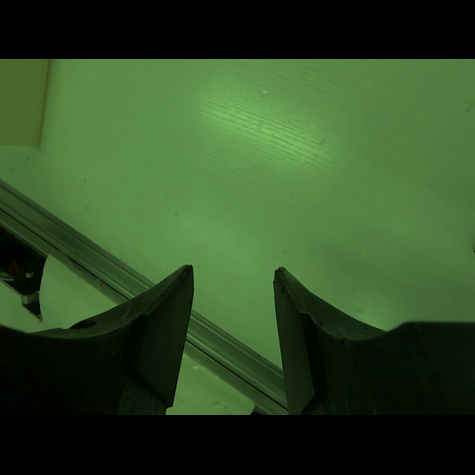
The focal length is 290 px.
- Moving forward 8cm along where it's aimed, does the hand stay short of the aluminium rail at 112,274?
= Yes
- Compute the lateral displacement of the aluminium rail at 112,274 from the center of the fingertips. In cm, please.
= left by 19.5
